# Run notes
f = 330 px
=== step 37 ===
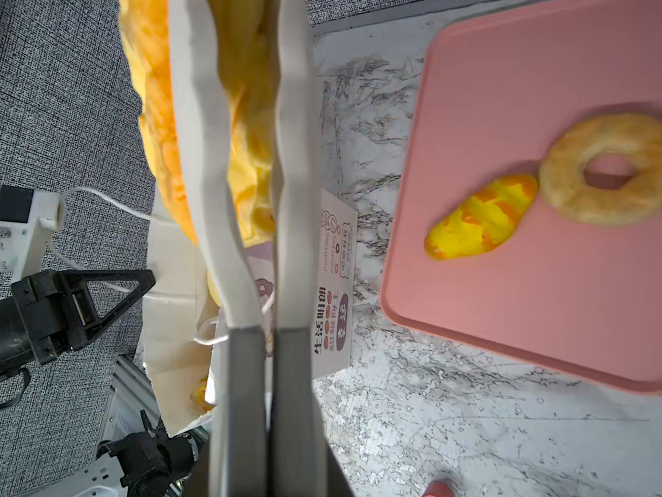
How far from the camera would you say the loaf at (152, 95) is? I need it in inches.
3.5 in
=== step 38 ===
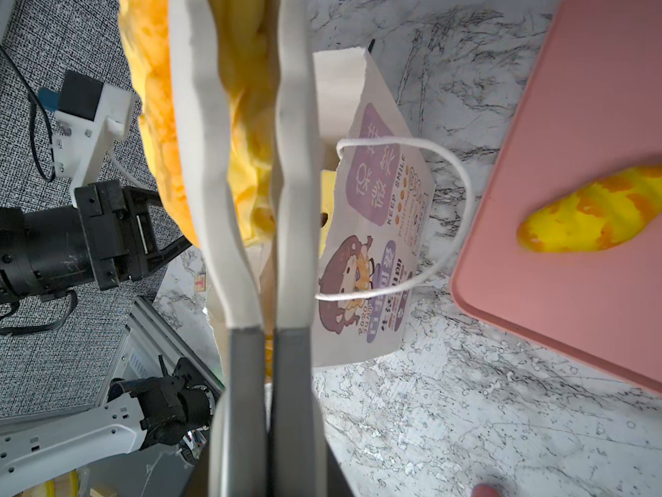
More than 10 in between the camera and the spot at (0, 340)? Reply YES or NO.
YES
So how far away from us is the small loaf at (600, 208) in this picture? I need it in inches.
14.4 in
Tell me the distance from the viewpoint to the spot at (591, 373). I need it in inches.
14.9 in
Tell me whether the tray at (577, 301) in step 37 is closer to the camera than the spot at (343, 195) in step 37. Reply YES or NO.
YES
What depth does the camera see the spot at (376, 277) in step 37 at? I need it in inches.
19.1 in
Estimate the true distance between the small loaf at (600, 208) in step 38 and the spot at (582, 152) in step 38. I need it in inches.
3.1 in
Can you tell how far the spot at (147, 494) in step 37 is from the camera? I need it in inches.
18.2 in
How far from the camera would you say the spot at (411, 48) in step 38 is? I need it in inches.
20.8 in
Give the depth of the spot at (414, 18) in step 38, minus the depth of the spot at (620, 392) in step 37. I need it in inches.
6.7 in
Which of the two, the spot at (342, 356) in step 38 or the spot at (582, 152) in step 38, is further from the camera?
the spot at (582, 152) in step 38
